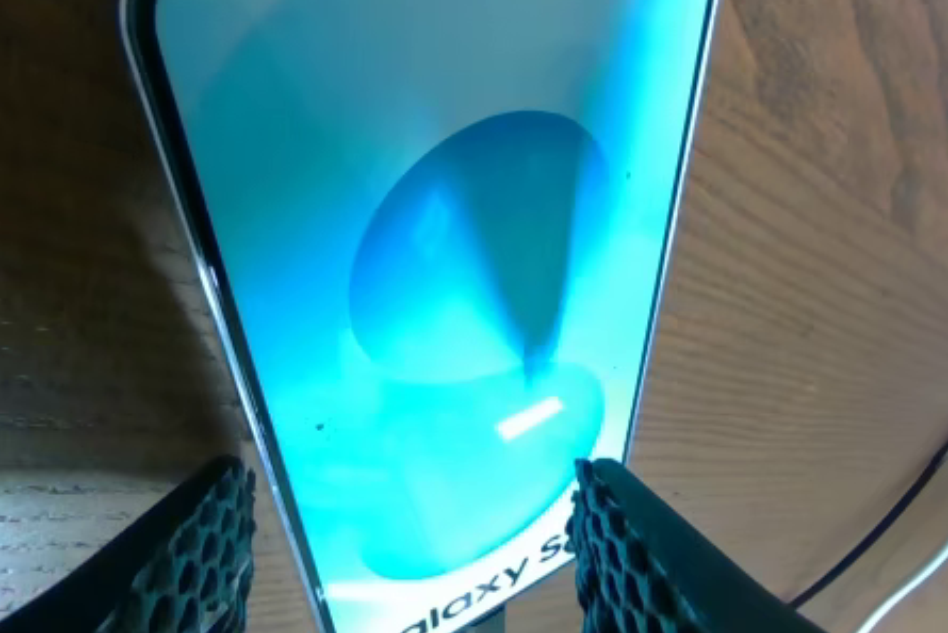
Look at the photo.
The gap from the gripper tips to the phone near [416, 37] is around 61 mm.
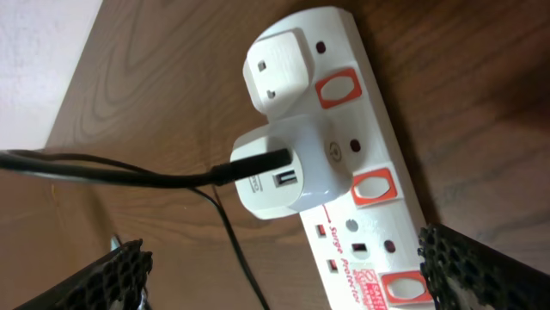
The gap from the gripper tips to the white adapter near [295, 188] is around 42 mm.
